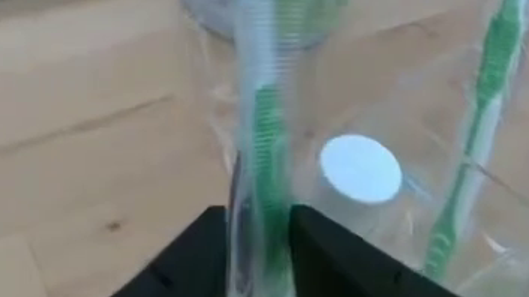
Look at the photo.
Q1. Suppose the gripper picks items starting from the bottom of the frame and working up. Which of the handle at x=255, y=230 or the white-capped blue tube at x=360, y=168 does it pick first?
A1. The handle

Q2. Suppose the handle at x=255, y=230 gets towed away from the white-capped blue tube at x=360, y=168. Which side of the handle at x=255, y=230 is at the back, right or left?
A2. Right

Q3. Ranking the objects by how close they appear to the image's bottom edge, closest first, does the handle at x=255, y=230 rank above the white-capped blue tube at x=360, y=168?
A3. Yes

